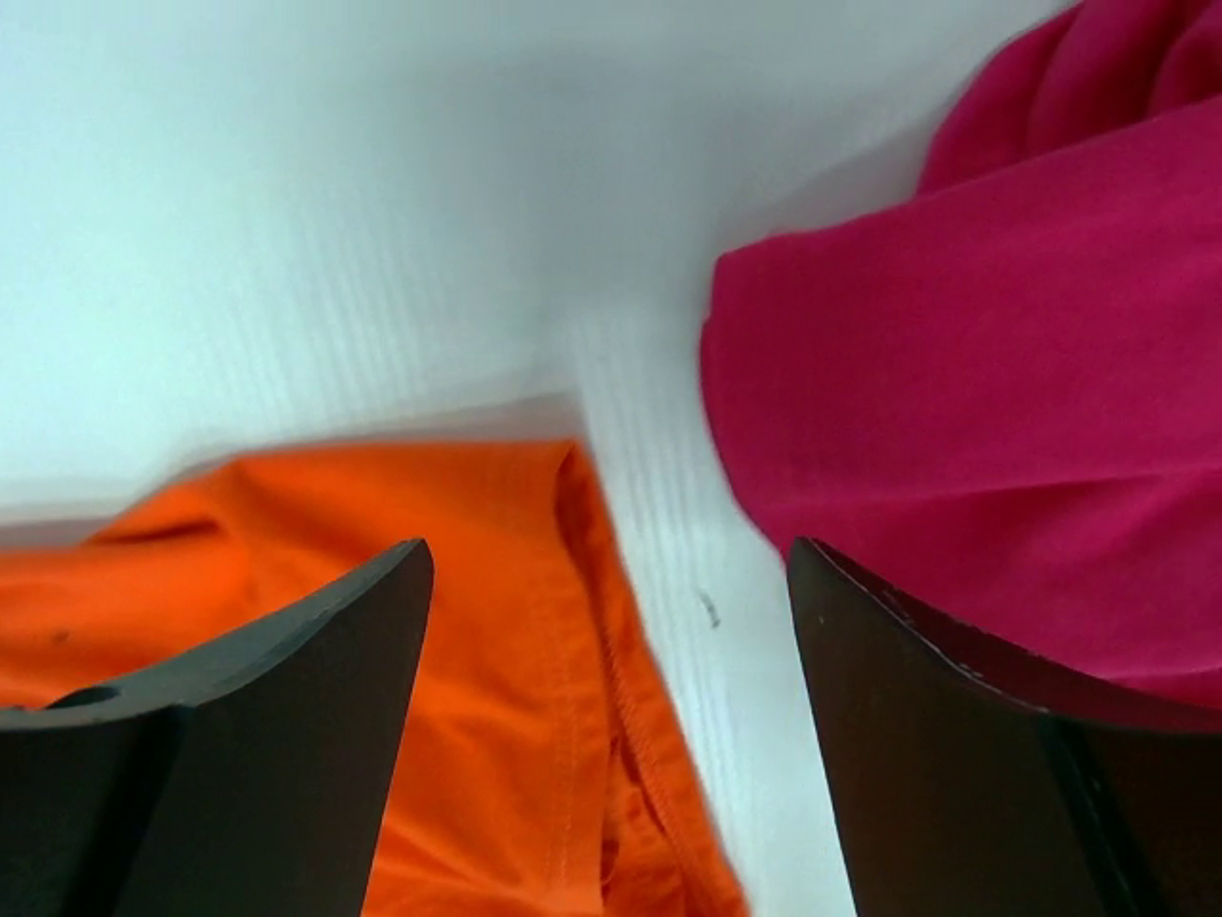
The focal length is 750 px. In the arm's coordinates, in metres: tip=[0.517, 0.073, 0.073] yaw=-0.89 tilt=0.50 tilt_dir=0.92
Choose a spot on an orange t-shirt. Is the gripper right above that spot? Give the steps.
Orange t-shirt: at (545, 791)
Spot straight below the gripper: (636, 452)
Offset right in the picture: about -0.026 m
Offset up in the picture: about -0.108 m
Picture right, in the arm's axes = (cos(yaw), sin(yaw)) = (cos(-0.89), sin(-0.89)) = (0.629, -0.777)
Picture up, in the arm's axes = (-sin(yaw), cos(yaw)) = (0.777, 0.629)
Move = offset right * picture right + offset up * picture up = -0.026 * (0.629, -0.777) + (-0.108) * (0.777, 0.629) = (-0.100, -0.048) m
New position = tip + move = (0.517, 0.073) + (-0.100, -0.048) = (0.417, 0.025) m
Distance to move = sqrt((-0.100)^2 + (-0.048)^2) = 0.111 m
Lined up (within 0.02 m)? 0.111 >= 0.02, so no
